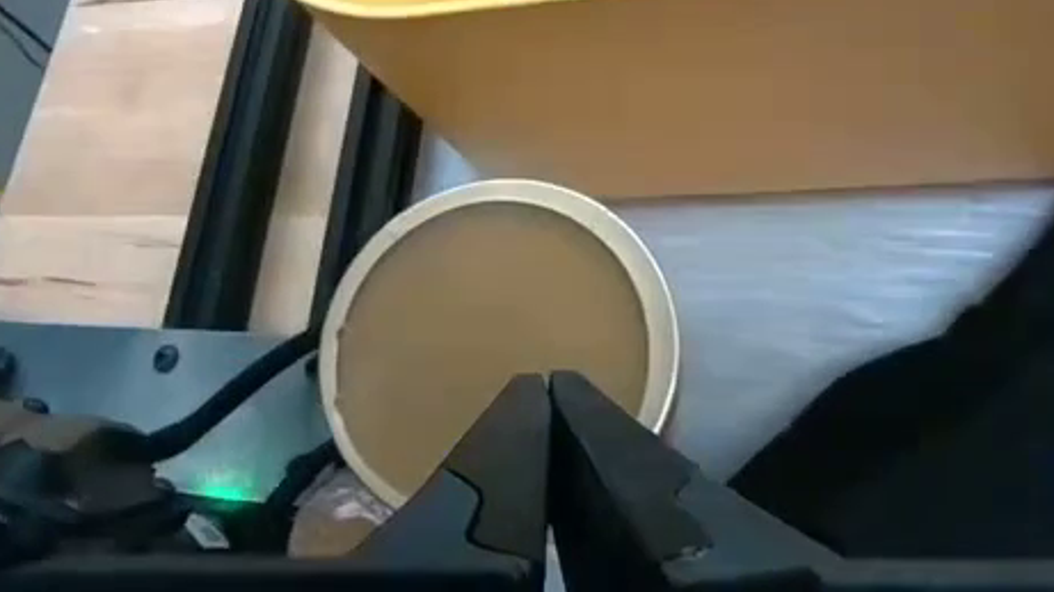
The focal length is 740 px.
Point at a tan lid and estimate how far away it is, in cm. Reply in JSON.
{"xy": [504, 286], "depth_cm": 13.5}
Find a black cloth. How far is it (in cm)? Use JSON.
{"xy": [1011, 440], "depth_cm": 18.5}
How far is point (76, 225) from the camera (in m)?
0.300
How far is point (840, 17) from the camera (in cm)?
13.2
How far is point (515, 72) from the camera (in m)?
0.153
